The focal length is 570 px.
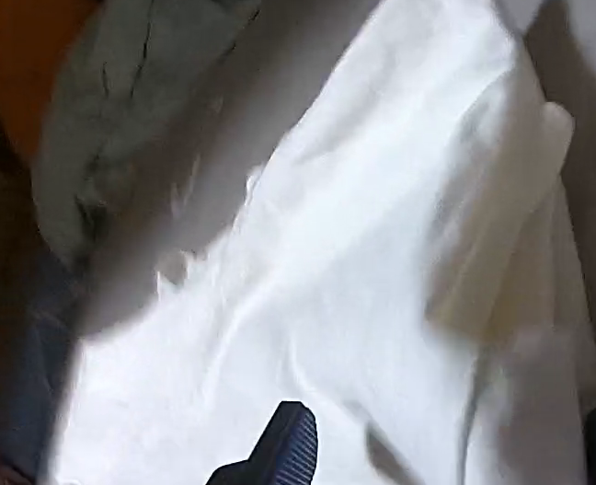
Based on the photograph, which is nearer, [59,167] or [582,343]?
[582,343]

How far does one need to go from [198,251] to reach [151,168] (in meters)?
0.384

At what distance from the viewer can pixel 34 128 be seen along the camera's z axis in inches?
47.23

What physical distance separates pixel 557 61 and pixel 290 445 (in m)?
0.135

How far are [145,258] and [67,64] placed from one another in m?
0.593

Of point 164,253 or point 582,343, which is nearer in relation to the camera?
point 582,343

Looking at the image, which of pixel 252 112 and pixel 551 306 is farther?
pixel 252 112

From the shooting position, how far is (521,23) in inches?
7.03

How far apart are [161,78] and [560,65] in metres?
0.709

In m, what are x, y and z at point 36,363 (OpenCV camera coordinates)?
(-0.488, 0.204, 0.936)

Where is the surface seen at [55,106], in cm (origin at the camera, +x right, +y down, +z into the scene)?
(-47.3, -25.2, 98.5)

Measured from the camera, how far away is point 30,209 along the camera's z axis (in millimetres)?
1414

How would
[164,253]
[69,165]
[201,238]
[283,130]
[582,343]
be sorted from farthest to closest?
[69,165] > [164,253] > [201,238] > [283,130] > [582,343]

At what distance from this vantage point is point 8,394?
0.916 meters

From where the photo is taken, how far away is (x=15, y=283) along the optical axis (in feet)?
4.273

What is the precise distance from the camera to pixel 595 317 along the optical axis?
4.54 inches

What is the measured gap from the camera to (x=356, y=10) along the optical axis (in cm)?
33.6

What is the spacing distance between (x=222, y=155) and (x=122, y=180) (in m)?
0.463

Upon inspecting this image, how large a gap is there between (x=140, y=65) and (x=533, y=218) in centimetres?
80.4

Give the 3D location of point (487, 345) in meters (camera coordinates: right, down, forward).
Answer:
(0.041, 0.023, 0.117)

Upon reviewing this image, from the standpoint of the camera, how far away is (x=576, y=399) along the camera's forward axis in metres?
0.108

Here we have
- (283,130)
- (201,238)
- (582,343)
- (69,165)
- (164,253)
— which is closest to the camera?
(582,343)

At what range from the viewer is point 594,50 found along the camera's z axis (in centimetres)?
14.2
